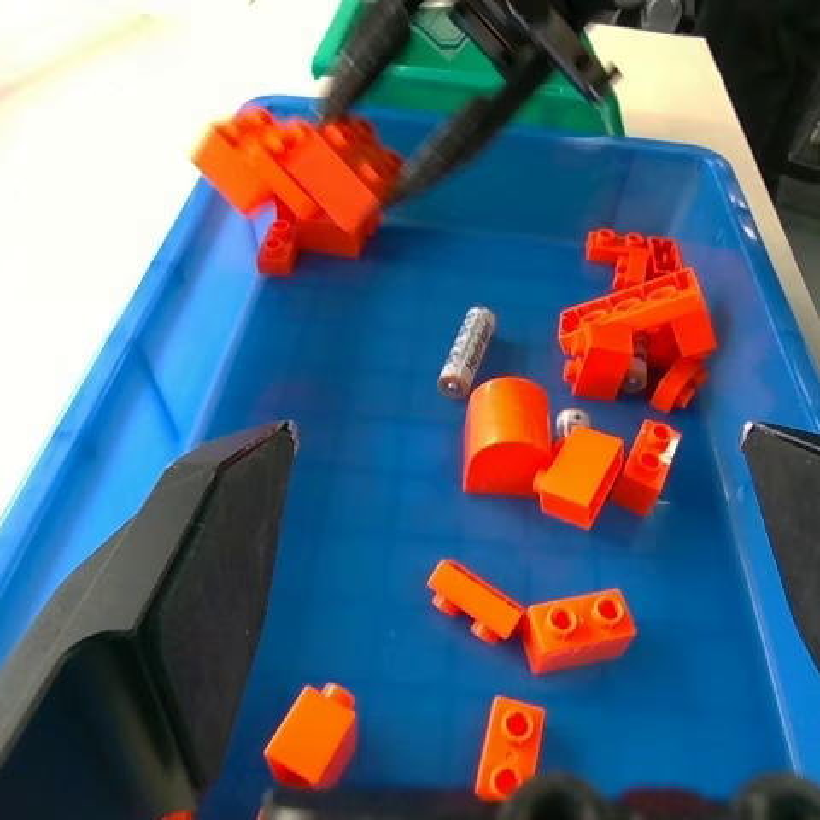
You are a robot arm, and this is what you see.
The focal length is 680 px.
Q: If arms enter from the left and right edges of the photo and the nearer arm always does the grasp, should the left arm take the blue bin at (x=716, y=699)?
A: No.
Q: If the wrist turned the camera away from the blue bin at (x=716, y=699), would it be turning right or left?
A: Left.
